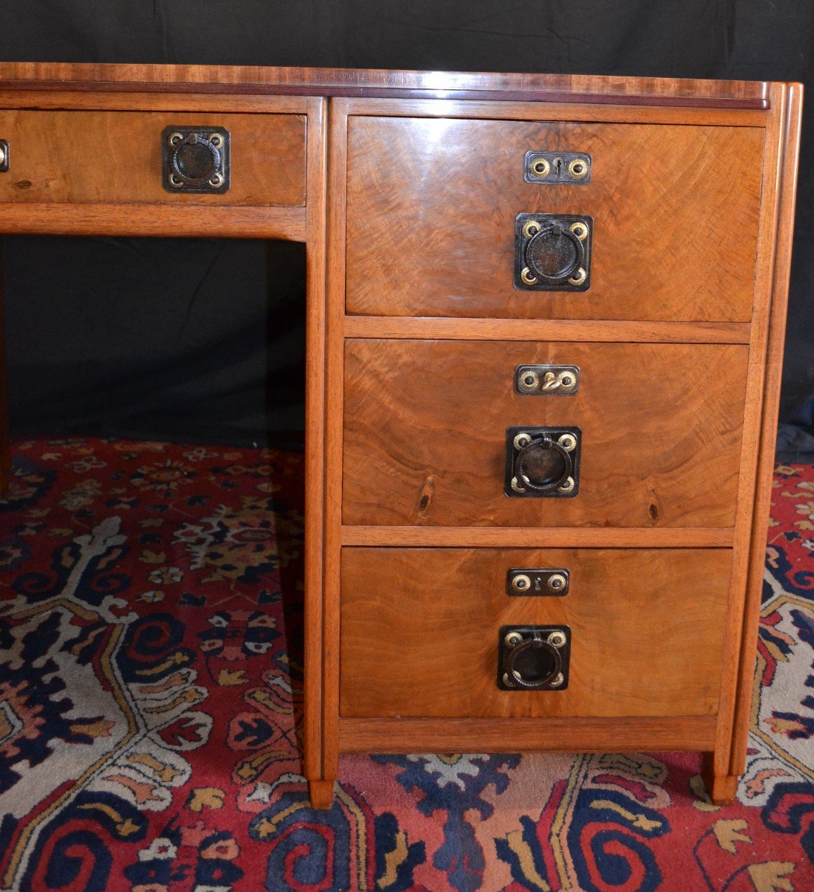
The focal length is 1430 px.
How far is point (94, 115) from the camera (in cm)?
140.8
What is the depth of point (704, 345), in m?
1.460
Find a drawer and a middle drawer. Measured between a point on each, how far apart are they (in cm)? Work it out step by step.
Drawer: pixel (482, 195), depth ~ 142.2 cm
Middle drawer: pixel (475, 406), depth ~ 146.7 cm
Gap in the image plane ~ 20.9 cm
Depth gap = 146.7 - 142.2 = 4.5 cm
Distance = sqrt(gap in the image plane**2 + depth gap**2) = sqrt(20.9**2 + 4.5**2) = 21.4 cm
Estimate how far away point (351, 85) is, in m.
1.389
